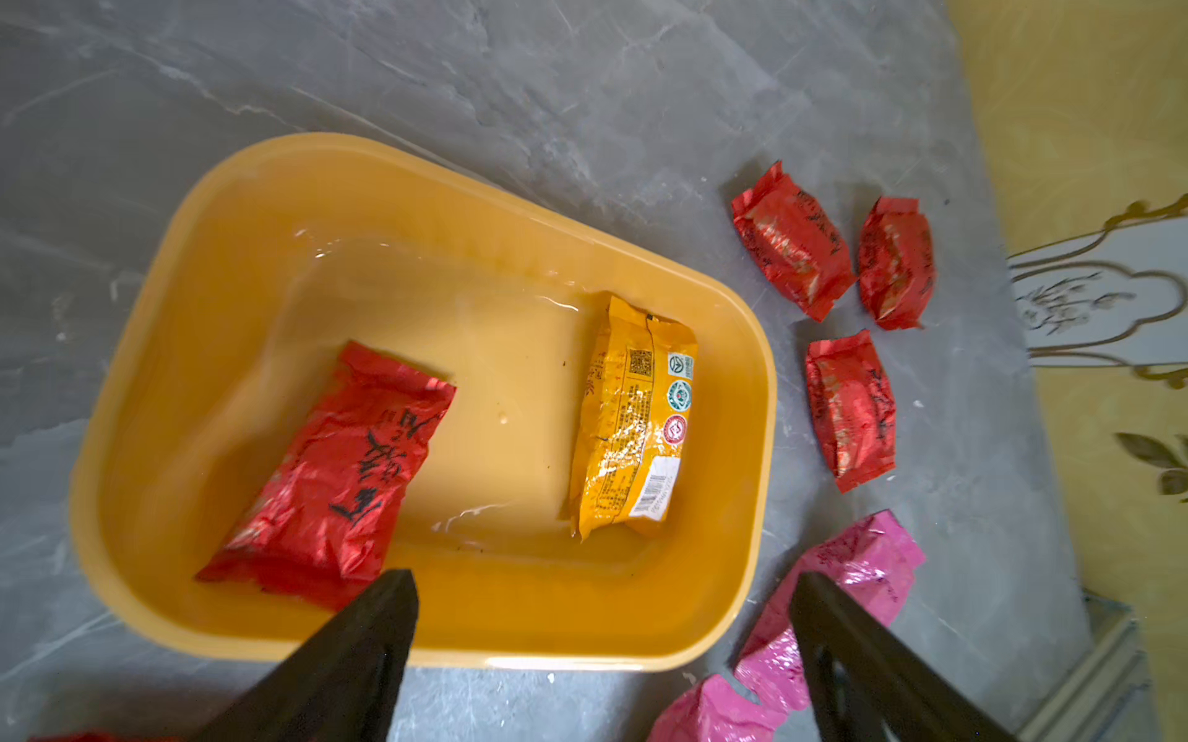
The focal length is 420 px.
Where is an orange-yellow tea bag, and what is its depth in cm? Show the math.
Location: (637, 403)
Edge pixels: (580, 414), (685, 436)
Span in the image = √((685 - 580)² + (436 - 414)²) = 107 px
True span ≈ 5.5 cm
Depth = focal length × true span / span in the image = 420 × 5.5 / 107 = 21.6 cm
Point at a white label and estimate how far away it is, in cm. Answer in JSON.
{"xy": [649, 508], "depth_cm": 22.5}
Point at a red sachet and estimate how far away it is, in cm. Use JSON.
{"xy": [307, 545], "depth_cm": 15.1}
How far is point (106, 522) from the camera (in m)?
0.117
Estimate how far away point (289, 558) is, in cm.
15.1
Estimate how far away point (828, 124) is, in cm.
34.0
